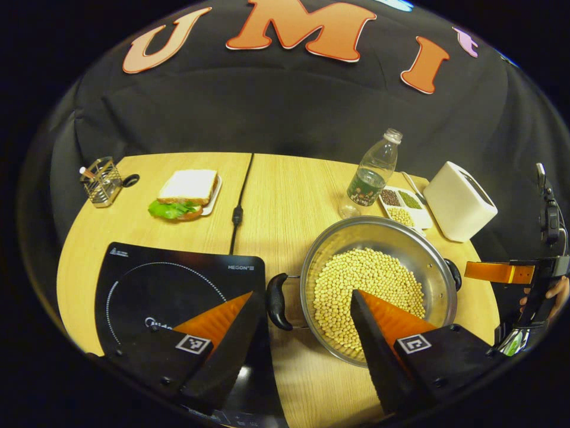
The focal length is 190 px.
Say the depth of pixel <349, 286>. 26.3 centimetres
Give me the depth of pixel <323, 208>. 41.1 centimetres
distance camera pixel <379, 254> 30.6 centimetres
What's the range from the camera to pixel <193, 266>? 22.7 centimetres
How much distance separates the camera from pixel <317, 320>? 22.0 centimetres
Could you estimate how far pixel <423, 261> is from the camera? 26.2 centimetres
